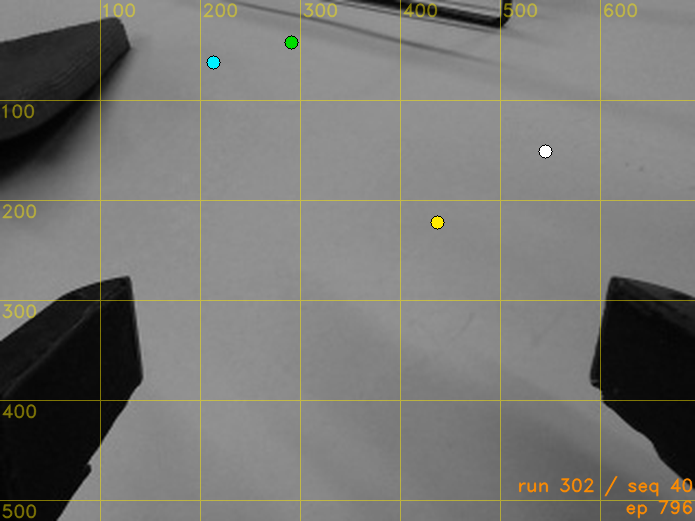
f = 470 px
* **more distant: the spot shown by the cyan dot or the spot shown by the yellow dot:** The spot shown by the cyan dot
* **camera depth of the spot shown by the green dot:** 10.3 inches
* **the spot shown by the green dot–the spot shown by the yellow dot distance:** 6.1 inches
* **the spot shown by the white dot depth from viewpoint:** 7.0 inches
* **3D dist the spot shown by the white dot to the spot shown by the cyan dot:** 7.4 inches
